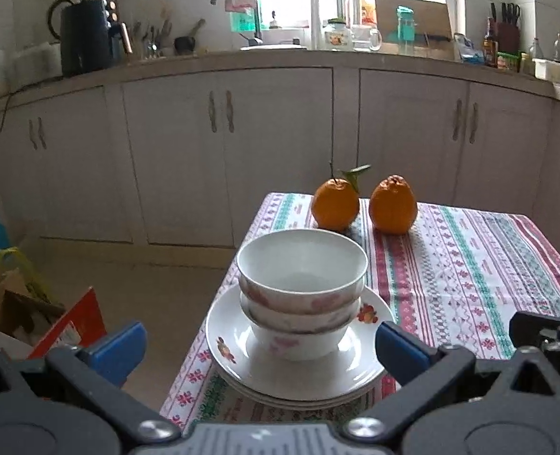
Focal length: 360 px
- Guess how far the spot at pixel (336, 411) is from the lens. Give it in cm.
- That's 28.4cm.
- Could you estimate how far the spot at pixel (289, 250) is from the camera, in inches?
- The depth is 13.4in.
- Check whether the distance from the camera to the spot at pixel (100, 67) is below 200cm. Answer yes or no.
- yes
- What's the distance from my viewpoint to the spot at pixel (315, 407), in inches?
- It's roughly 10.2in from the lens.
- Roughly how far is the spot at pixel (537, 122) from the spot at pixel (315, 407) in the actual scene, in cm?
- Looks like 128.8cm.
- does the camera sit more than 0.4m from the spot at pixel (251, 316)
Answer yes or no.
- no
